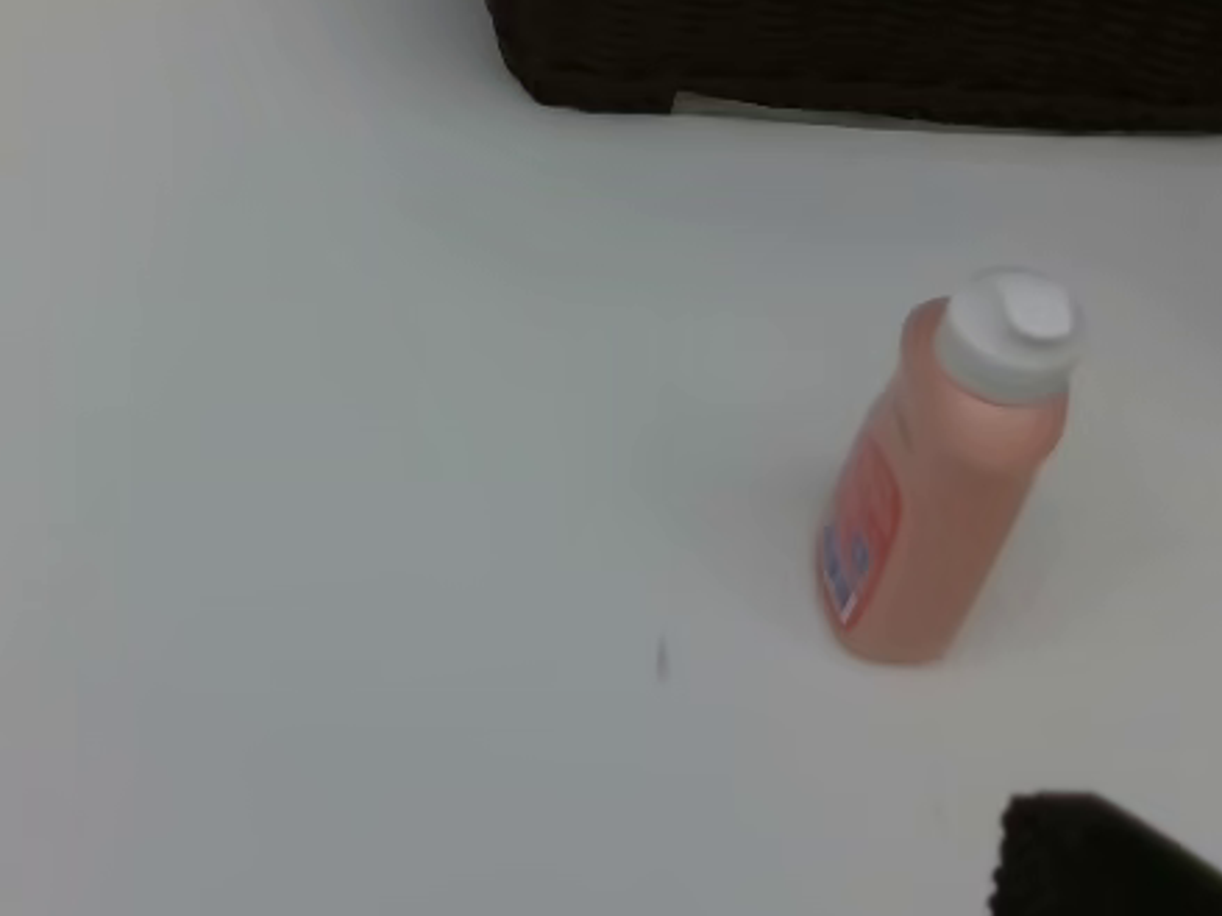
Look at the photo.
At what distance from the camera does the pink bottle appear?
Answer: approx. 352 millimeters
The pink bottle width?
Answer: approx. 39 millimeters
